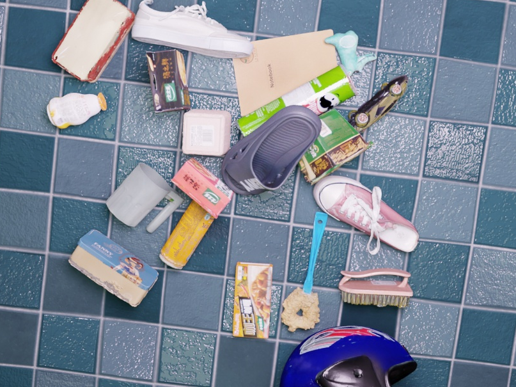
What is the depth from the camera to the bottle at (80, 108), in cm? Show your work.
Edges: (48, 116), (106, 100)
True span across the line of sight ≈ 11.9 cm
Span in pixels = √((106 - 48)² + (116 - 100)²) = 60 px
Focal length ≈ 590 px
Depth = focal length × true span / span in pixels = 590 × 11.9 / 60 = 117.0 cm
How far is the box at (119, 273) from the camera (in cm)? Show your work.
Edges: (77, 243), (148, 291)
True span across the line of sight ≈ 17.3 cm
Span in pixels = √((148 - 77)² + (291 - 243)²) = 86 px
Depth = focal length × true span / span in pixels = 590 × 17.3 / 86 = 118.7 cm
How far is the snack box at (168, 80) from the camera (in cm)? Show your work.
Edges: (164, 50), (172, 111)
True span across the line of sight ≈ 11.7 cm
Span in pixels = √((172 - 164)² + (111 - 50)²) = 62 px
Depth = focal length × true span / span in pixels = 590 × 11.7 / 62 = 111.3 cm
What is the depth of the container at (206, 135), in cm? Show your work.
Edges: (182, 133), (230, 133)
True span across the line of sight ≈ 9.4 cm
Span in pixels = 230 - 182 = 48 px
Depth = focal length × true span / span in pixels = 590 × 9.4 / 48 = 115.5 cm
